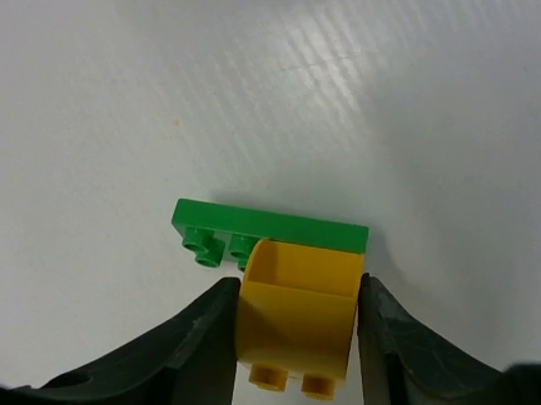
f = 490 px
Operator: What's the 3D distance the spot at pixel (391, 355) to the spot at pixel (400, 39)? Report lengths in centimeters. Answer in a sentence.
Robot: Between the spot at pixel (391, 355) and the spot at pixel (400, 39), the distance is 11.5 cm.
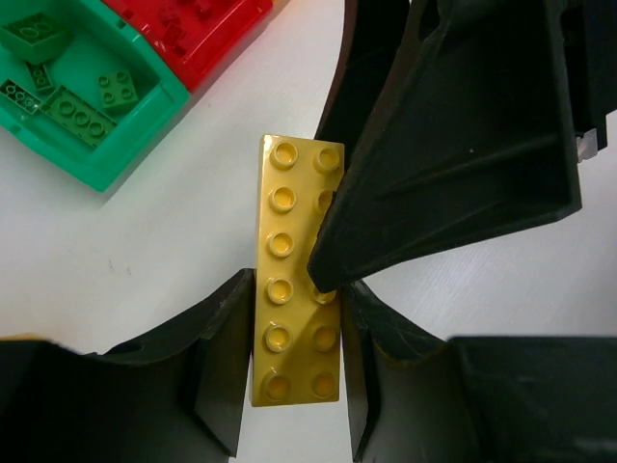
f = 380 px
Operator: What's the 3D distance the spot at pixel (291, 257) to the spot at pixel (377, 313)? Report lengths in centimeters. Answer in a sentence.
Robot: Between the spot at pixel (291, 257) and the spot at pixel (377, 313), the distance is 4.5 cm.
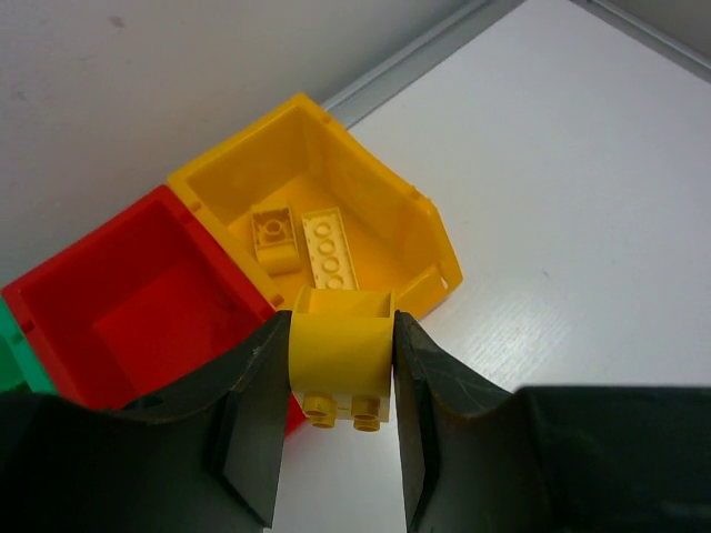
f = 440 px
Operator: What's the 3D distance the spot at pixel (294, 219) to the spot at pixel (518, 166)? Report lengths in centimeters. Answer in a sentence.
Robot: Between the spot at pixel (294, 219) and the spot at pixel (518, 166), the distance is 20.3 cm.
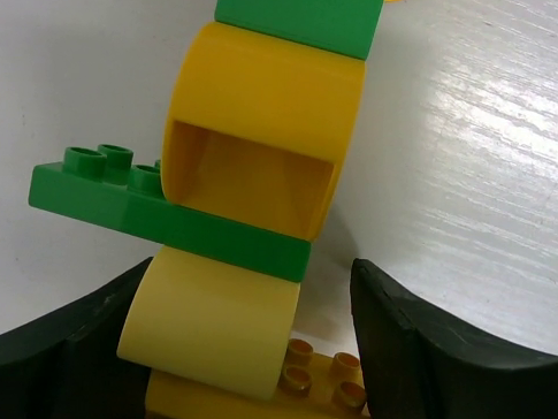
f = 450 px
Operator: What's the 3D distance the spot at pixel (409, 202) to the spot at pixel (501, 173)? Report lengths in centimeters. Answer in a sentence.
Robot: Between the spot at pixel (409, 202) and the spot at pixel (501, 173), the distance is 2.8 cm.
